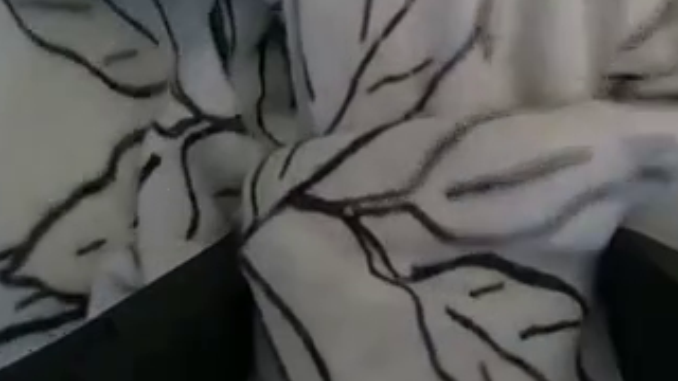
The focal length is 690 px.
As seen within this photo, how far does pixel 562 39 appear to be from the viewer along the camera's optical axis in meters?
0.10

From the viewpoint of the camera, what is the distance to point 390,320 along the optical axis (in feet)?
0.31

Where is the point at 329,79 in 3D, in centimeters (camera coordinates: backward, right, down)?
(-9.8, -0.1, -1.6)

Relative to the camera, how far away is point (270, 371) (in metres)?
0.10

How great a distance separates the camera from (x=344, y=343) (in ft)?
0.31

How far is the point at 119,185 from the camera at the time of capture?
0.375ft

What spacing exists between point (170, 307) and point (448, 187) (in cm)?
4.0

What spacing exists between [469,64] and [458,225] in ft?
0.08

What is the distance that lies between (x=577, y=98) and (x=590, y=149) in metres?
0.01

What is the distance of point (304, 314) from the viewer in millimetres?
94

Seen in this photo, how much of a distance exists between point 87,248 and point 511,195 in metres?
0.07

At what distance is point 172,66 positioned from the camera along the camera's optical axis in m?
0.12

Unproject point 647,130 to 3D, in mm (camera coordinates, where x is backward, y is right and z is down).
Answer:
(-93, 43, -8)

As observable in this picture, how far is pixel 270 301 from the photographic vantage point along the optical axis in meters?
0.10

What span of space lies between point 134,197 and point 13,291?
0.075 feet

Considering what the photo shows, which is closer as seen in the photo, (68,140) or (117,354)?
(117,354)

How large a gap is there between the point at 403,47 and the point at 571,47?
0.082 ft

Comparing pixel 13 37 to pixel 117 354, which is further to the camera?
pixel 13 37

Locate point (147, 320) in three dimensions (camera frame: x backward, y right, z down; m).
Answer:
(-0.075, -0.020, 0.014)

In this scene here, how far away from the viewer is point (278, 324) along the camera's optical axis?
0.310ft
